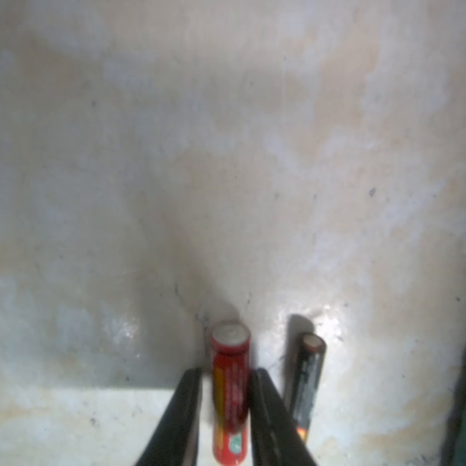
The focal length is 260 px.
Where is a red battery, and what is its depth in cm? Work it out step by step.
Pixel: (230, 334)
Edges: (213, 393), (246, 393)
Size in pixels = 246 - 213 = 33 px
Actual size: about 1.1 cm
Depth = focal length * actual size / size in pixels = 260 * 1.1 / 33 = 8.7 cm
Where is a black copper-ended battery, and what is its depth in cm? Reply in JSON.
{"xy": [312, 346], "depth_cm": 8.8}
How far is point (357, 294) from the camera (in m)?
0.093
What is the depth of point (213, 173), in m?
0.079
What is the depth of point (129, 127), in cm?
7.5
